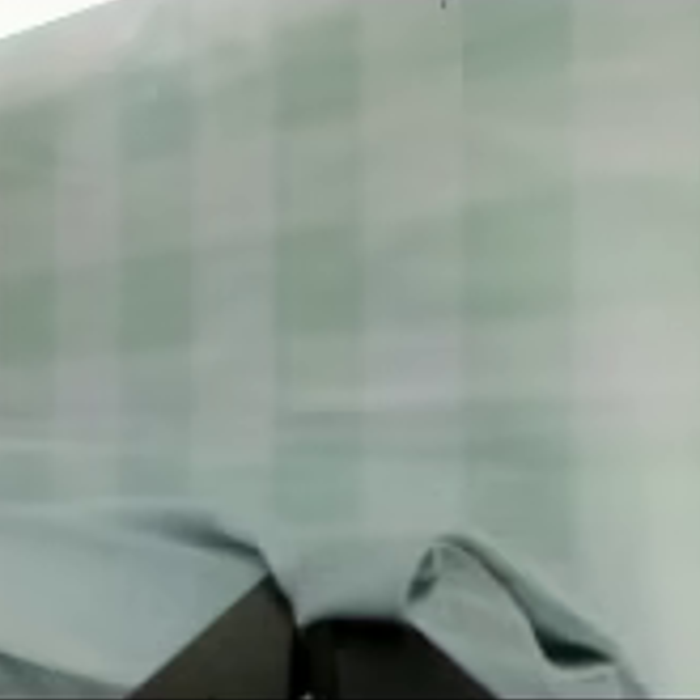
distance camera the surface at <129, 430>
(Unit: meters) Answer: It's 0.418 m away.
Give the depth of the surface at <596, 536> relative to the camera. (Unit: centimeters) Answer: Its depth is about 32.1 cm.
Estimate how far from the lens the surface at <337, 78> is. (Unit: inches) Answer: The camera is 14.9 in from the surface at <337, 78>.
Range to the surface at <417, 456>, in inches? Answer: Approximately 13.9 in.
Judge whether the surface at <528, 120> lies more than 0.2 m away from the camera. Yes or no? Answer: Yes
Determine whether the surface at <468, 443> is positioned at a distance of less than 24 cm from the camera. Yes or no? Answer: No
